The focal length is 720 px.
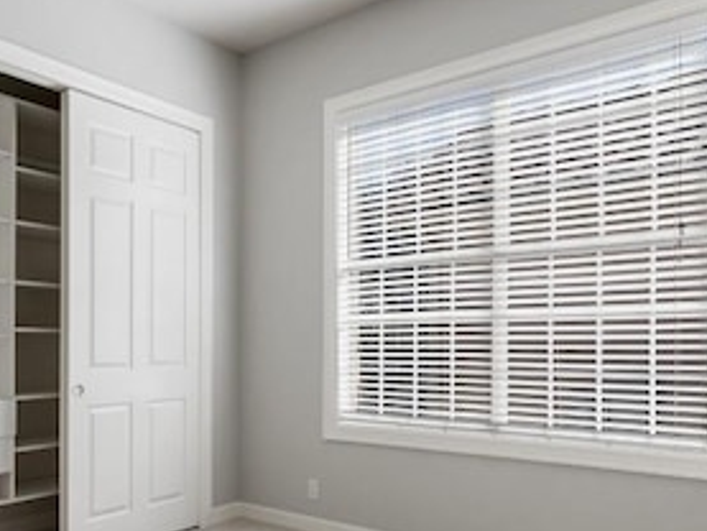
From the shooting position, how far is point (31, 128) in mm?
4337

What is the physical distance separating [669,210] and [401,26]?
5.76ft

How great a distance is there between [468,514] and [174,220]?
2328 mm

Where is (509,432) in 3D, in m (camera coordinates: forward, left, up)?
(3.58, -0.75, -0.83)

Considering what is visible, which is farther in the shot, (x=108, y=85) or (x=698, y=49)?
(x=108, y=85)

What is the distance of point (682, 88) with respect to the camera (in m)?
3.30

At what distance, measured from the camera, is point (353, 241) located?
425 cm

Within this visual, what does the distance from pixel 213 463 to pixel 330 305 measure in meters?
1.25

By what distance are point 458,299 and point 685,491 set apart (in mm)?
1348

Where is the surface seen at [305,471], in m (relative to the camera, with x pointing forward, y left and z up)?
(4.25, 0.31, -1.25)

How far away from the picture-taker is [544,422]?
3.48 metres

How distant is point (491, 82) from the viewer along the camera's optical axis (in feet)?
12.5

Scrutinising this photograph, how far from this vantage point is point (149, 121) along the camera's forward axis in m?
4.14

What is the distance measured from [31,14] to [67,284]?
1.33 metres

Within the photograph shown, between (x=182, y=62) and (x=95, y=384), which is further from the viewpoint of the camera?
(x=182, y=62)

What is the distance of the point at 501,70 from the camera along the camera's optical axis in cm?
377

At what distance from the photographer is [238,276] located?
184 inches

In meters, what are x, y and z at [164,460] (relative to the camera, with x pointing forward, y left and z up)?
(4.01, 1.11, -1.15)

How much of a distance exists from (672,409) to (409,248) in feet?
4.97

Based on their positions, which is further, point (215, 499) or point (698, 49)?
point (215, 499)

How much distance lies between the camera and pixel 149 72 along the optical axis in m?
4.18
